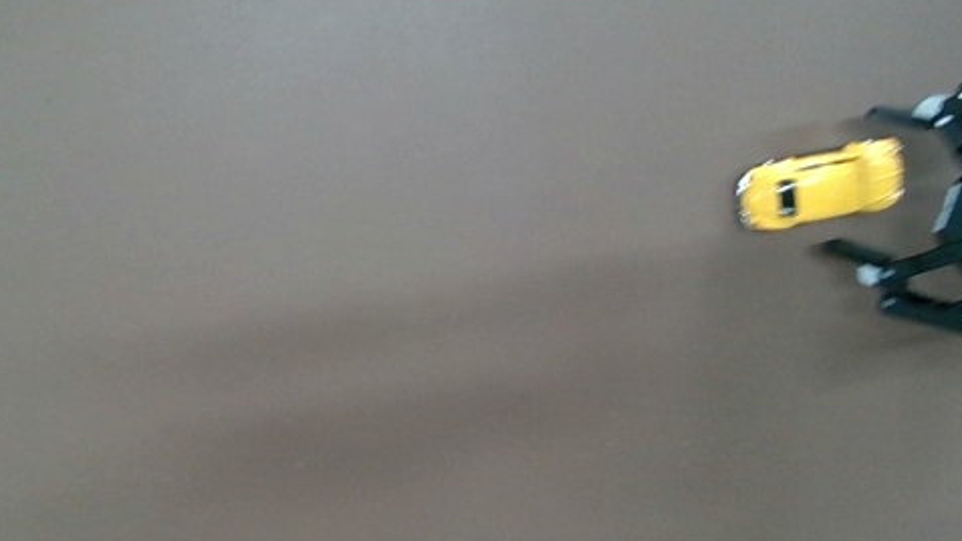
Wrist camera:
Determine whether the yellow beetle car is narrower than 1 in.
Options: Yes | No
No
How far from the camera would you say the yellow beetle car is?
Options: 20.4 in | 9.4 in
20.4 in
